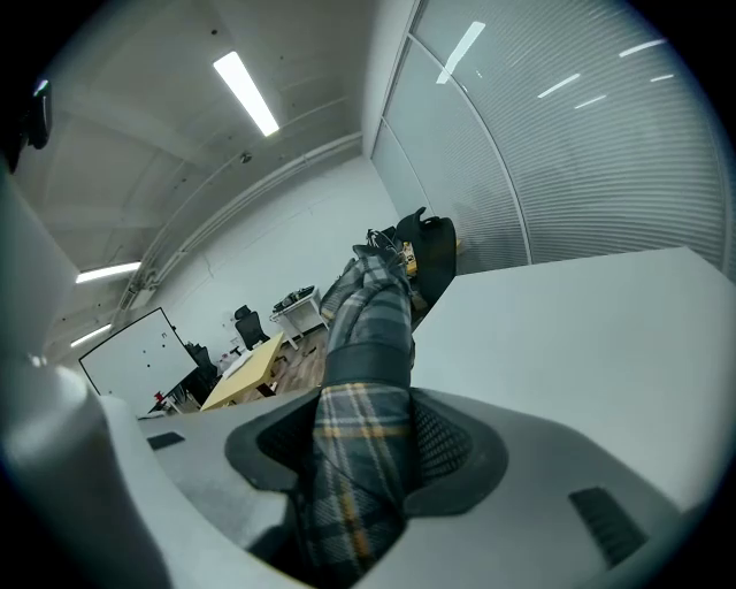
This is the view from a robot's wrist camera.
> how far away is the spot at <405, 208> from the camera in this shot
Reply in plain English.
The distance between the lens and the spot at <405, 208> is 7.6 feet.
> what depth is the spot at <268, 304> at
Reply in plain English.
The spot at <268, 304> appears at a camera distance of 9.9 feet.
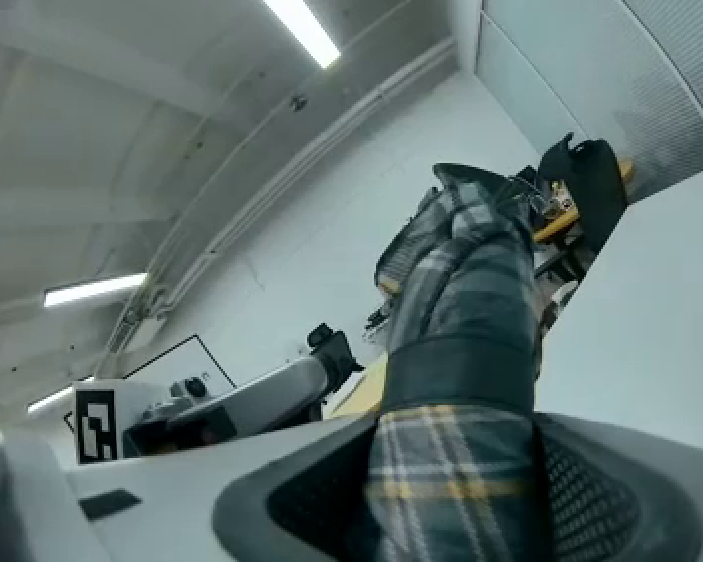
> how far away is the umbrella at <463, 321> from the camera in this shot
Reply in plain English.
The distance between the lens and the umbrella at <463, 321> is 0.3 feet.
> what depth is the spot at <251, 150> at
Reply in plain English.
The spot at <251, 150> appears at a camera distance of 11.4 feet.
